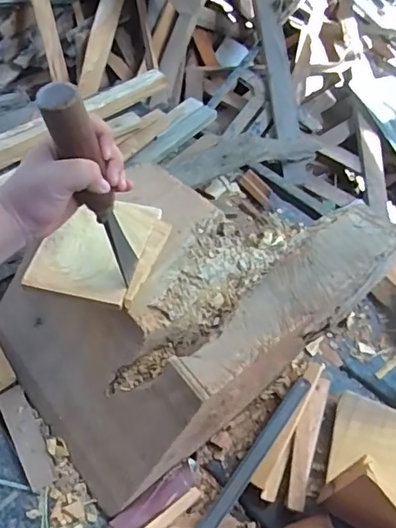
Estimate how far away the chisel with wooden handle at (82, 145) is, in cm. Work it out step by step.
Edge pixels: (50, 82), (132, 278)
Physical span ≈ 19.7 cm
Span in the image = √((132 − 50)² + (278 − 82)²) = 212 px
Focal length ≈ 520 px
Distance from the camera = focal length × physical span ÷ span in the image = 520 × 19.7 ÷ 212 = 48.3 cm
